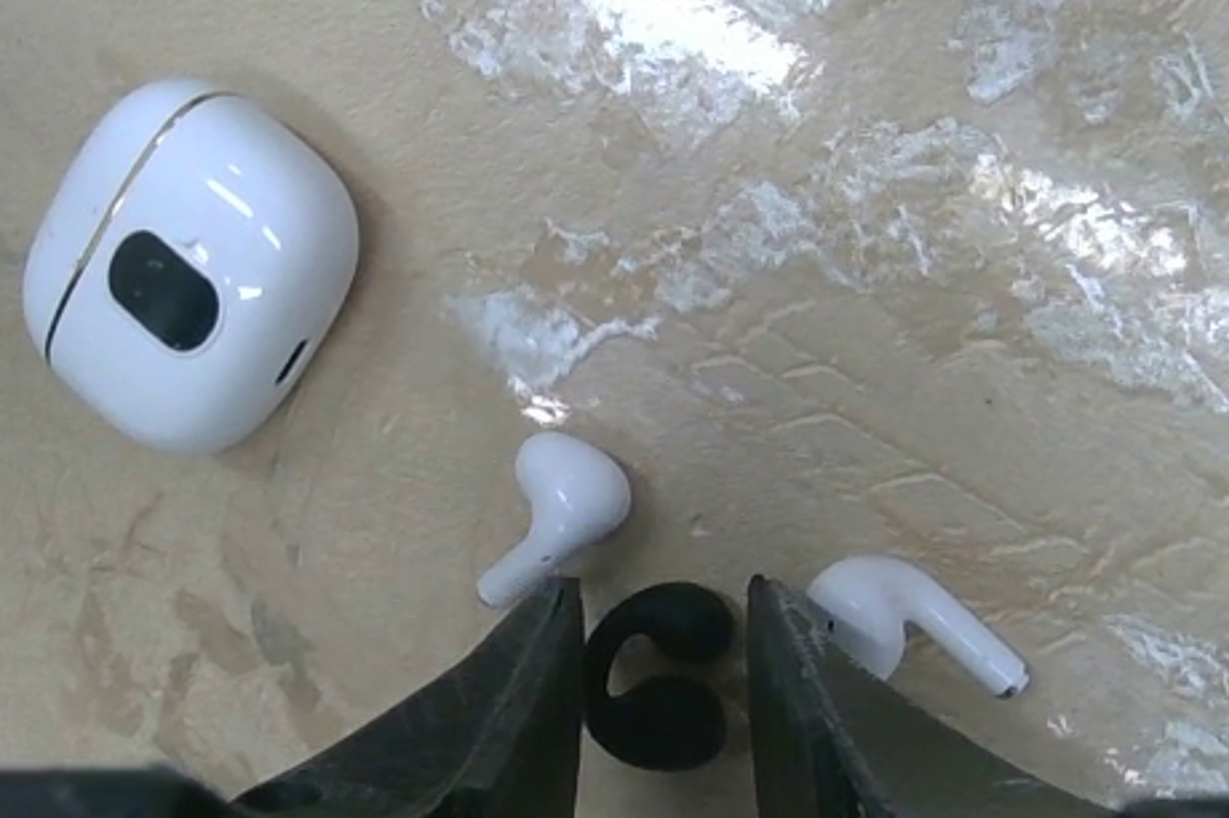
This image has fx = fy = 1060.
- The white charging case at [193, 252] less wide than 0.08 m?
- Yep
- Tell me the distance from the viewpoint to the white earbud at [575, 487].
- Approximately 0.154 m.
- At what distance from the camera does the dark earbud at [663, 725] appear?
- 0.158 m.
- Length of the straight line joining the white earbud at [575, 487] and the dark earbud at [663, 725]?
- That's roughly 0.038 m.
